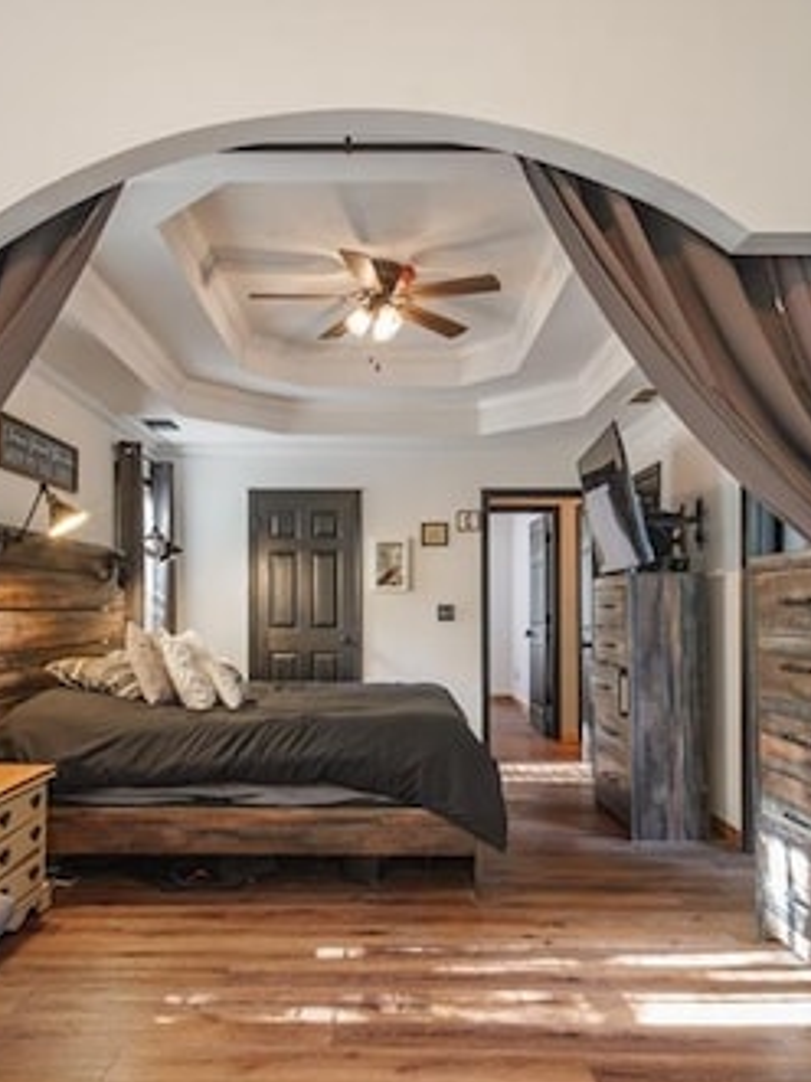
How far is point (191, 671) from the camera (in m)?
4.039
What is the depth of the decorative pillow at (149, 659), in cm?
410.9
